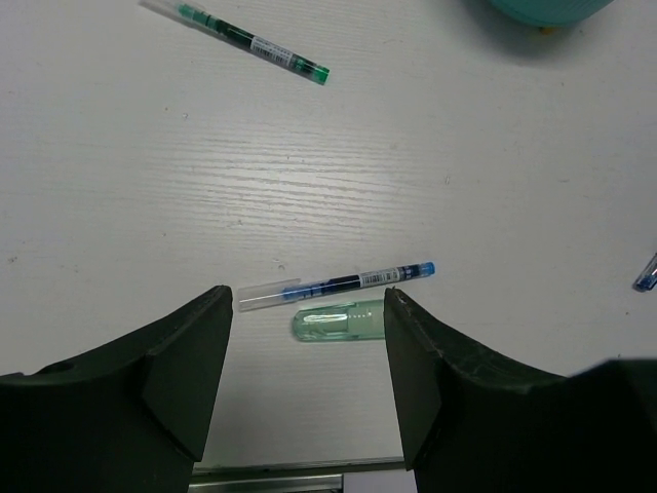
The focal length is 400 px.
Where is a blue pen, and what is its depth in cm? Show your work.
Location: (288, 292)
Edge pixels: (239, 300), (433, 266)
Apparent size = sqrt((433 - 239)^2 + (300 - 266)^2) = 197 px
True size ≈ 14.1 cm
Distance from the camera = focal length * true size / apparent size = 400 * 14.1 / 197 = 28.6 cm
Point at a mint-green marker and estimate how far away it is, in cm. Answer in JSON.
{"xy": [311, 71], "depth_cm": 29.1}
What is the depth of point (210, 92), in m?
0.282
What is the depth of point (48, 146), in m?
0.261
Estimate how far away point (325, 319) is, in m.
0.277
